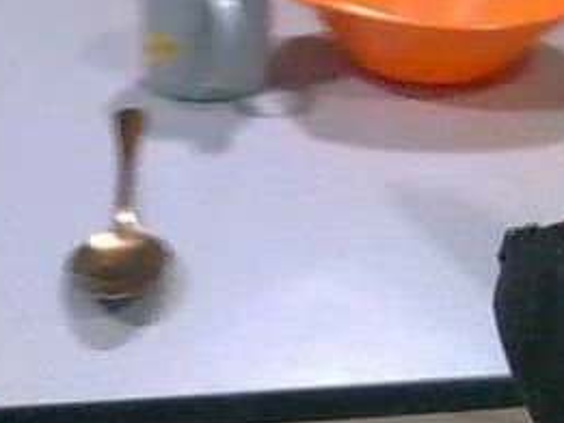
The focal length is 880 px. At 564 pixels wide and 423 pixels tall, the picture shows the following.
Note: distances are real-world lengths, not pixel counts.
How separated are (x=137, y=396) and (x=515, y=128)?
0.27 meters

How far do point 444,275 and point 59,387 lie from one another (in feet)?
0.52

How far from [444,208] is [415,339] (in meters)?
0.10

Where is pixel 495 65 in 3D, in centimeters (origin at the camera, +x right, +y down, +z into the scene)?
(11.6, -8.1, 51.2)

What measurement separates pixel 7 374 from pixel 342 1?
0.35m

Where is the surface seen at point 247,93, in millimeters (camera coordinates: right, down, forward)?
(-21, -66, 504)

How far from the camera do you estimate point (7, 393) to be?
302 millimetres

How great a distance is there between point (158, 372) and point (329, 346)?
63mm

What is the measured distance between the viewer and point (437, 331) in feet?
1.11

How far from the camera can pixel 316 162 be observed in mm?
445

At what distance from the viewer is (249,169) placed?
43.9 cm

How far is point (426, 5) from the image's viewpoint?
58.4 cm

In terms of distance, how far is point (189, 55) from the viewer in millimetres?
479

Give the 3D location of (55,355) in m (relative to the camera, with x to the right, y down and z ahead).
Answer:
(-0.083, 0.053, 0.319)

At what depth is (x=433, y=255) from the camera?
381 mm

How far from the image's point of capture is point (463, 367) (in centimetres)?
32.2

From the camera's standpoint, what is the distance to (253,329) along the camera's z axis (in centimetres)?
33.7

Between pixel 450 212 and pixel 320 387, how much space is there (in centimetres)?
12.9
